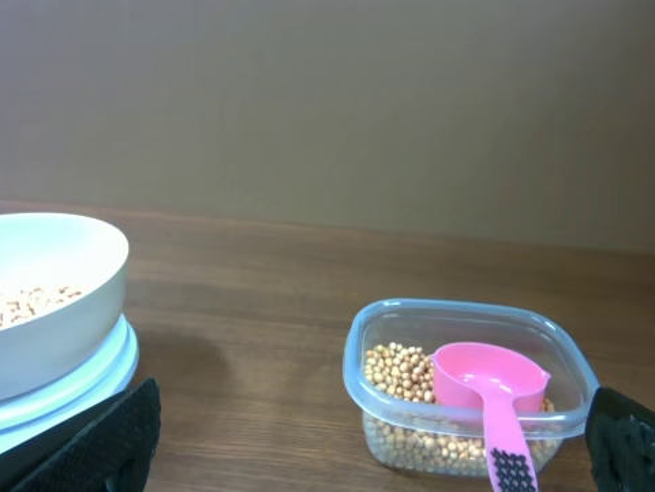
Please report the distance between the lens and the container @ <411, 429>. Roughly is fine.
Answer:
About 0.27 m from the camera.
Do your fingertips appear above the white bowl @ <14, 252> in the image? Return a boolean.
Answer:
False.
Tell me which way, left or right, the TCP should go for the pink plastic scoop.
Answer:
Easy: right.
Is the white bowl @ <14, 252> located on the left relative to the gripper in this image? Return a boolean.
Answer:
true
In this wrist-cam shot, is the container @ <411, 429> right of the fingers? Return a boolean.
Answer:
true
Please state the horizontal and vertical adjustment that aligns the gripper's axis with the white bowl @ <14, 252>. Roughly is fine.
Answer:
Go 0.29 m left and 0.08 m down.
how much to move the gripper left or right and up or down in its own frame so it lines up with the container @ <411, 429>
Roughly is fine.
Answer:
You'd move 0.02 m right and 0.14 m down.
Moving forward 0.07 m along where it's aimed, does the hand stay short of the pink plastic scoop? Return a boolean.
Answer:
true
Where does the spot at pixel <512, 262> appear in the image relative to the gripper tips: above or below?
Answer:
The spot at pixel <512, 262> appears above the gripper tips in the image.
